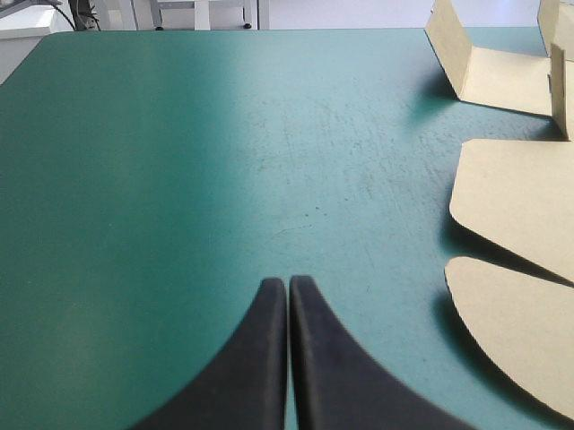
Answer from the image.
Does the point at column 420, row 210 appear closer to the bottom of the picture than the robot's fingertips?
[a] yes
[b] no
[b] no
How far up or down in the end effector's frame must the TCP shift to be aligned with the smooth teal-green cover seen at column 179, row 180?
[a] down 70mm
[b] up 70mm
[a] down 70mm
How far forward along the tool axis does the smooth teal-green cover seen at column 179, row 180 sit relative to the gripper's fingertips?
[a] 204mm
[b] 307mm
[b] 307mm
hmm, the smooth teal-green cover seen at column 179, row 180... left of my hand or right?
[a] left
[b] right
[a] left
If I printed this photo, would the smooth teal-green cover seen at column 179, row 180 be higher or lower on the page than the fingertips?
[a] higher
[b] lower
[a] higher
